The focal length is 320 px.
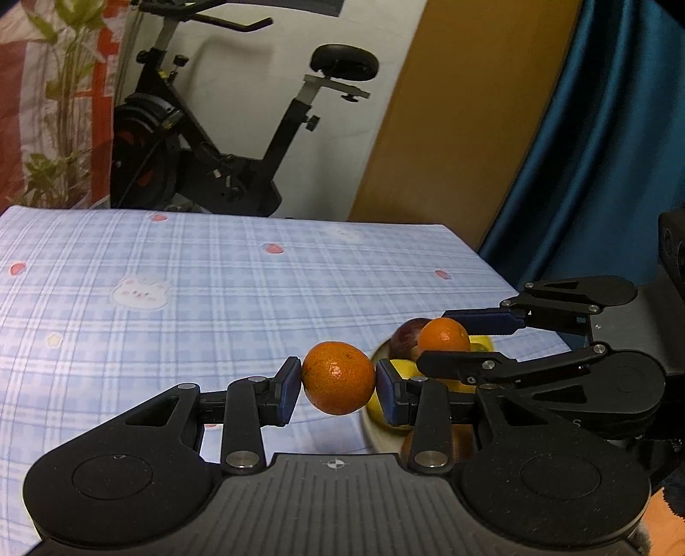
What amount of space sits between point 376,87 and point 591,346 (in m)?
1.167

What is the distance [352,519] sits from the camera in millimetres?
45

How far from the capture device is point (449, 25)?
0.420m

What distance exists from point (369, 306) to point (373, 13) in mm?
1096

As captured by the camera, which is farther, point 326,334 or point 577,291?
point 326,334

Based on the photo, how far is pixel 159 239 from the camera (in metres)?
0.351

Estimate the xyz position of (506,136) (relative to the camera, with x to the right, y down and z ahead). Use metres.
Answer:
(0.347, -0.304, 0.529)

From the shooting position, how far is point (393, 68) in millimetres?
961

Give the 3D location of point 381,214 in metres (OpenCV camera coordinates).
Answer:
(0.100, -0.157, 0.674)

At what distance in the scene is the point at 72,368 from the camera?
187mm

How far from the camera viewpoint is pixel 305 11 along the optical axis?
0.824m

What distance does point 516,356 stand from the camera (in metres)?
0.363

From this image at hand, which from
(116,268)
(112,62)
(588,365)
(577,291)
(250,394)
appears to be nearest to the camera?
(250,394)

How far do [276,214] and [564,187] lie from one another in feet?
3.518

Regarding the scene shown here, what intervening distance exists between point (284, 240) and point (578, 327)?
36.2cm

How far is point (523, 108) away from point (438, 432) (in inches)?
26.52

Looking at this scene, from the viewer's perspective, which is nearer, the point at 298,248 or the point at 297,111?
the point at 298,248

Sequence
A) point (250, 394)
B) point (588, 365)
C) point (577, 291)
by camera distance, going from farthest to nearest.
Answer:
point (577, 291), point (588, 365), point (250, 394)

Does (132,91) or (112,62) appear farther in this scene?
(132,91)

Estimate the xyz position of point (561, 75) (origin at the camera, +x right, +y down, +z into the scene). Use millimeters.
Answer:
(466, -433, 424)

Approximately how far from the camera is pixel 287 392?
11.1 centimetres

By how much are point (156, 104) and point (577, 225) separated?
1.188 m

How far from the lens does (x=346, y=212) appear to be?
129.8 centimetres
